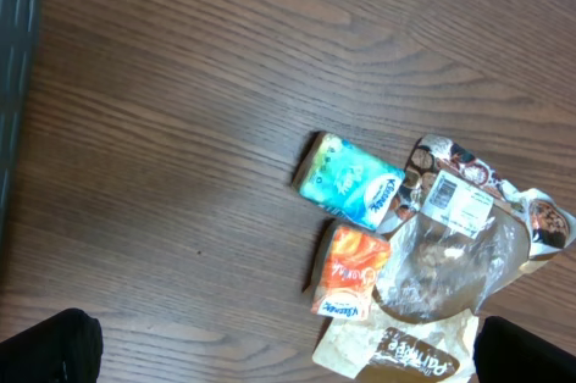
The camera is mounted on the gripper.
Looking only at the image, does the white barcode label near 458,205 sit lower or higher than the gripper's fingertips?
Higher.
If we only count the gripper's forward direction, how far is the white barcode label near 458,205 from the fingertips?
Around 217 millimetres.
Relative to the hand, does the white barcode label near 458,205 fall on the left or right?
Right.
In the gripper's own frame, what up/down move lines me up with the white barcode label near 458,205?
Down: 79 millimetres.
